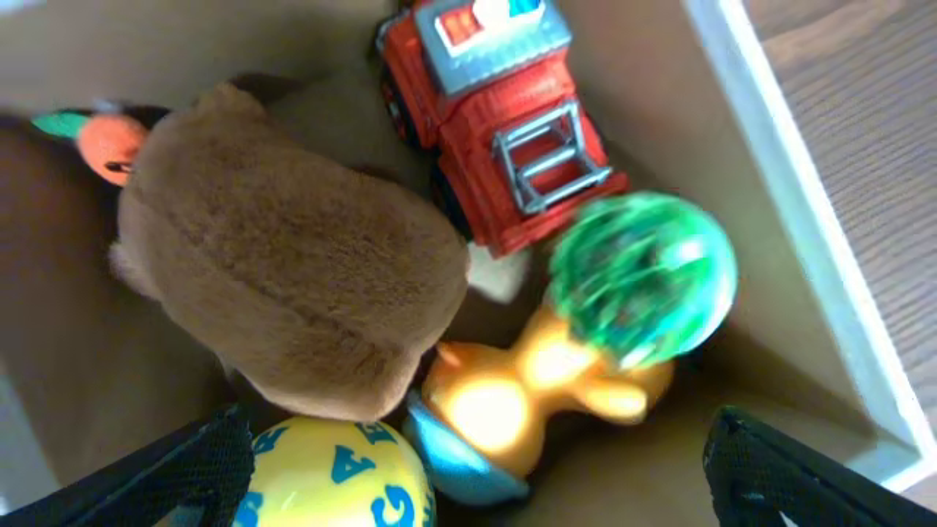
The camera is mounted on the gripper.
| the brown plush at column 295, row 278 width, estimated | 5.9cm |
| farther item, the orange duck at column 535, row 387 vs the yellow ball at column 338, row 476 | the orange duck |
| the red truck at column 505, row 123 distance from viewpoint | 13.9cm |
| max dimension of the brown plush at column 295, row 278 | 9.0cm |
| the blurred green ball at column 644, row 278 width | 4.8cm |
